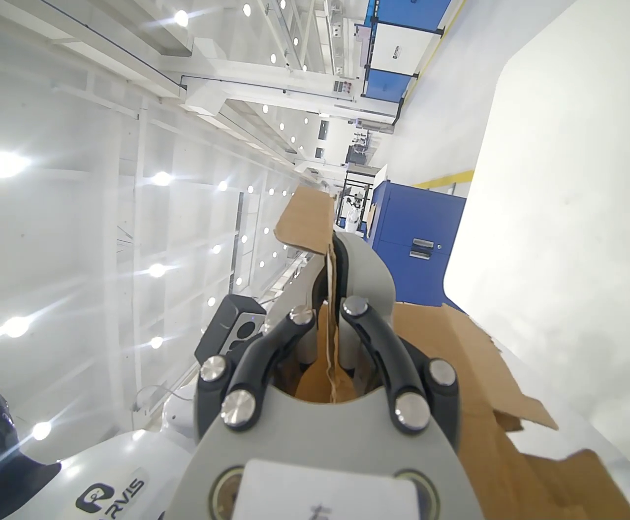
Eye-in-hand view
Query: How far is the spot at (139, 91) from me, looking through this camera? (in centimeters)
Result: 331.6 cm or so.
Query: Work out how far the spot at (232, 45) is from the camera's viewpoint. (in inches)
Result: 171.9 in or so.
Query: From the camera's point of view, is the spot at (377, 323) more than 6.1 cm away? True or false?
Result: true
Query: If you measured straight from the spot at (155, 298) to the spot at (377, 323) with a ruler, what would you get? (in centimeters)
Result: About 478.5 cm apart.
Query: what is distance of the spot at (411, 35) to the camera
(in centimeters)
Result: 376.3 cm, roughly.
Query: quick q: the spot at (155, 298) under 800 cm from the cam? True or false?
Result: true
